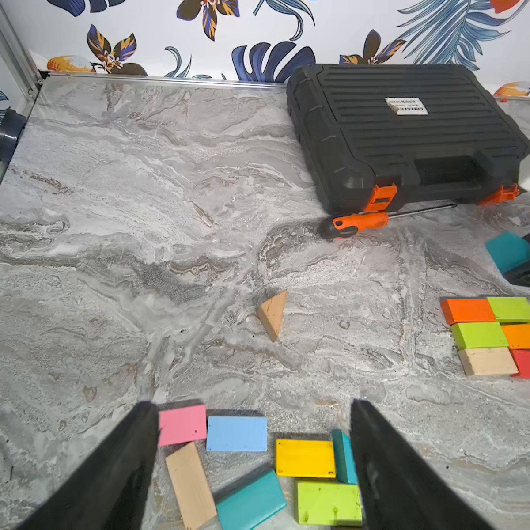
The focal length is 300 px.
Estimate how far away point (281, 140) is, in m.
0.535
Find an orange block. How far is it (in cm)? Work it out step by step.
Position in the image: (460, 310)
Edge pixels: (443, 312), (491, 308)
Span in pixels = √((491 - 443)² + (312 - 308)²) = 48 px
Actual span ≈ 6.6 cm
Distance from the camera = focal length × actual span / span in pixels = 300 × 6.6 / 48 = 41.2 cm
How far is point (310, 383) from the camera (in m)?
0.340
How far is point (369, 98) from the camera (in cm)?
50.0
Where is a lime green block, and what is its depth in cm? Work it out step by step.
Position in the image: (471, 334)
Edge pixels: (453, 336), (504, 334)
Span in pixels = √((504 - 453)² + (336 - 334)²) = 51 px
Actual span ≈ 6.6 cm
Distance from the camera = focal length × actual span / span in pixels = 300 × 6.6 / 51 = 38.8 cm
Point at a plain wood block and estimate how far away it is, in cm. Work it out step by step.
Position in the image: (198, 510)
Edge pixels: (174, 491), (207, 481)
Span in pixels = √((207 - 174)² + (491 - 481)²) = 34 px
Actual span ≈ 3.1 cm
Distance from the camera = focal length × actual span / span in pixels = 300 × 3.1 / 34 = 27.4 cm
